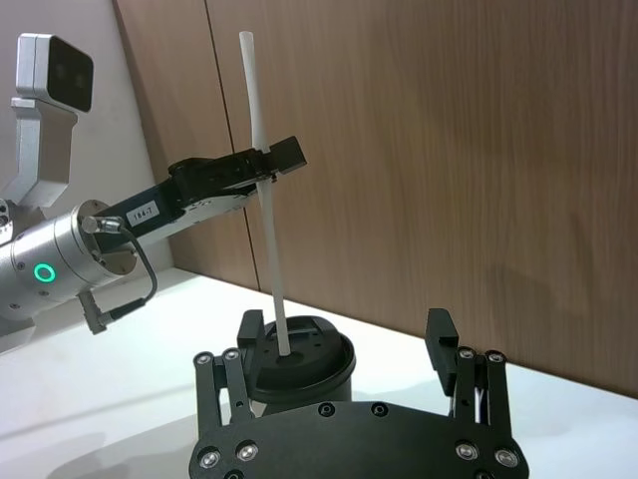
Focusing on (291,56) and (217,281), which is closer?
(291,56)

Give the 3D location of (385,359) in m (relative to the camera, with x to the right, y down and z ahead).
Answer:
(0.074, 0.131, 0.427)

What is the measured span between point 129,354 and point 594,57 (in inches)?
23.75

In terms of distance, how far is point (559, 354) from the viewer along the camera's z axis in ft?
1.140

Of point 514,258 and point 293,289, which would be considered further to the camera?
point 293,289

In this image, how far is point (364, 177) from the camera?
1.419 ft

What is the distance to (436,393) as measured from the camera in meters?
0.361

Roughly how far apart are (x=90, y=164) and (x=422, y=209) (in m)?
0.657

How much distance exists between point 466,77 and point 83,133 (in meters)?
0.699

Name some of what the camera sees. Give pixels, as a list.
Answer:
- straw (267, 221)

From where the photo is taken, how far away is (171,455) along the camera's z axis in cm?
35.5

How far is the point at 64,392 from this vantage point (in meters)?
0.490

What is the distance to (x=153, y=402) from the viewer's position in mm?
436

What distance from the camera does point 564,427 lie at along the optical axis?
0.961 feet

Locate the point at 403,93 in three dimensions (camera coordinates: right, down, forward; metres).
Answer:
(0.081, -0.138, 0.370)

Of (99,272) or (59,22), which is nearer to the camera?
(99,272)

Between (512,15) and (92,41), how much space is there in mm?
732

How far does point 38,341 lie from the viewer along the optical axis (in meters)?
0.651
